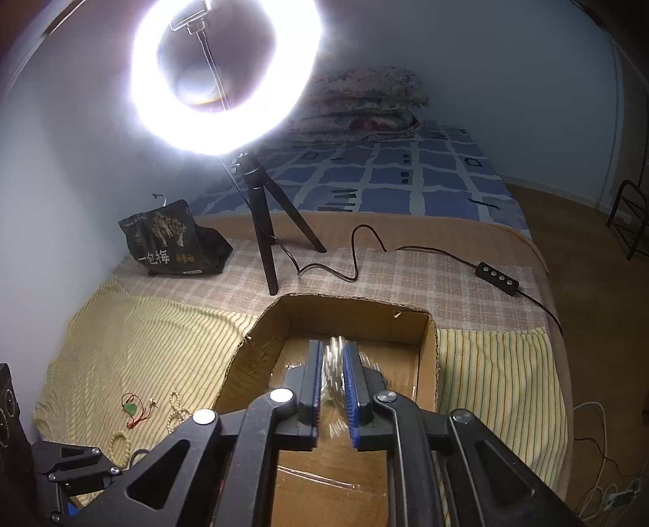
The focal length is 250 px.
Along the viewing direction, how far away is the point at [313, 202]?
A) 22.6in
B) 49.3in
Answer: A
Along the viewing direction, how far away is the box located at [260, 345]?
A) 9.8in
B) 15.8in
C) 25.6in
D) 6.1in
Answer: A
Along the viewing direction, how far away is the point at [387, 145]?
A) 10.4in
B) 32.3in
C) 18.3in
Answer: B
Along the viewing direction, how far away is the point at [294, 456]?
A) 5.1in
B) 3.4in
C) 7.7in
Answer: C
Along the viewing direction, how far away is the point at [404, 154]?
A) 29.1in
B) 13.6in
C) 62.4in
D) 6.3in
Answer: A
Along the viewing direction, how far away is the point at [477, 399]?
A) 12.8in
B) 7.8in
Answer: B
